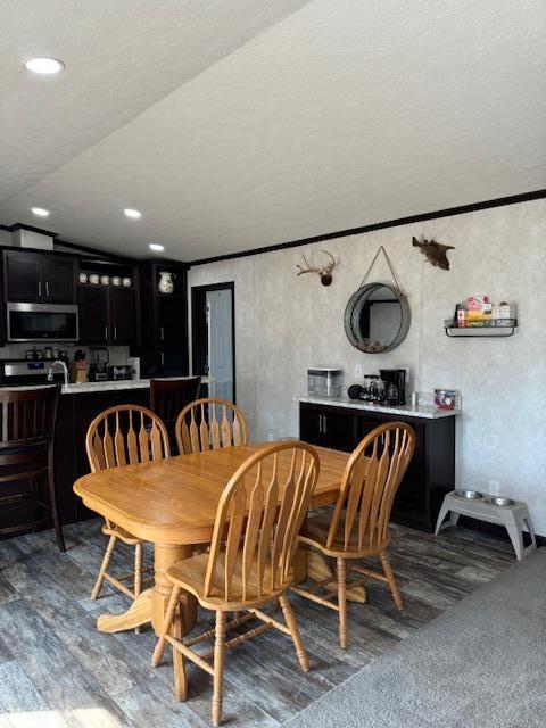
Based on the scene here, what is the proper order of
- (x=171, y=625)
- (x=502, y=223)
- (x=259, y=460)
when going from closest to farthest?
(x=259, y=460) < (x=171, y=625) < (x=502, y=223)

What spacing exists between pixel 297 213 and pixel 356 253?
67 centimetres

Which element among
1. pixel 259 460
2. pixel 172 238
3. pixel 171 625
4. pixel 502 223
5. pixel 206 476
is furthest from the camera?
pixel 172 238

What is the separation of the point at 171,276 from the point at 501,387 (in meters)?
4.32

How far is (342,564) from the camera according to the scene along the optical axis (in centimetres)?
244

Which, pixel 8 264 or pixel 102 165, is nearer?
pixel 102 165

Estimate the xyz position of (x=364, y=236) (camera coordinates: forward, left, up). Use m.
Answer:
(4.76, -0.81, 1.13)

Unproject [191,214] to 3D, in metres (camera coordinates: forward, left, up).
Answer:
(4.89, 0.74, 1.35)

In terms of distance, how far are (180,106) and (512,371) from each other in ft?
9.03

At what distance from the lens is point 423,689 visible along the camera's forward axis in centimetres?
213

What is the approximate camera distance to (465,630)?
256 centimetres

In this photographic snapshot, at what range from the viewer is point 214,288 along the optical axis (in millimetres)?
6512

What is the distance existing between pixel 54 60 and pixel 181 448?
6.69 ft

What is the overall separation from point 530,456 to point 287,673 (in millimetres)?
2349

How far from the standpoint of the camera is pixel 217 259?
639 centimetres

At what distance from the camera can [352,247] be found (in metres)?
4.88

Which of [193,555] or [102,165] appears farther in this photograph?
[102,165]

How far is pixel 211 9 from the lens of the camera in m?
1.98

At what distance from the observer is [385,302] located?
4590 mm

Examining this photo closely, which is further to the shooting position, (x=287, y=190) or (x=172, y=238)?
(x=172, y=238)

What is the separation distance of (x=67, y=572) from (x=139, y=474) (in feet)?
3.57

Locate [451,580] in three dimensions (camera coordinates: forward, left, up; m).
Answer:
(3.11, -1.03, -1.25)

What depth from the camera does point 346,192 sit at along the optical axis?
397 centimetres
